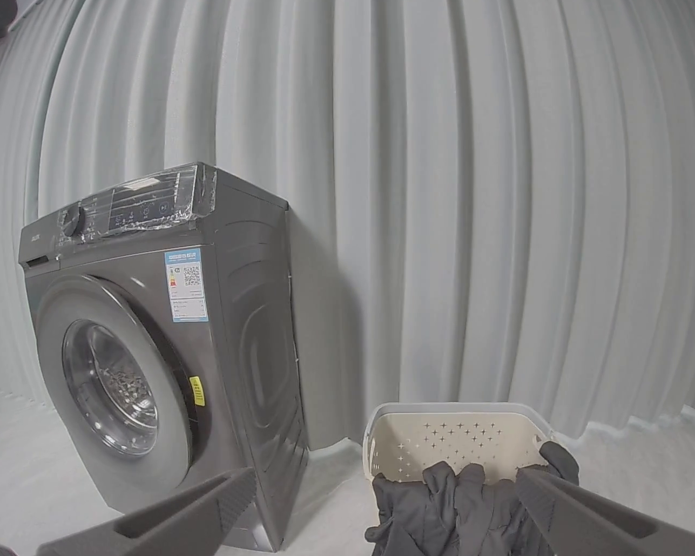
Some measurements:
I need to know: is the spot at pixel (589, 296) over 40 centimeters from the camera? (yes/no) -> Yes
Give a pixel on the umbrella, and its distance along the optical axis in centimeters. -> The camera can't see the umbrella from here.
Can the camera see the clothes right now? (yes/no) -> Yes
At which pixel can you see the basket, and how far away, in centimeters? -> (464, 431), 56.5 centimeters
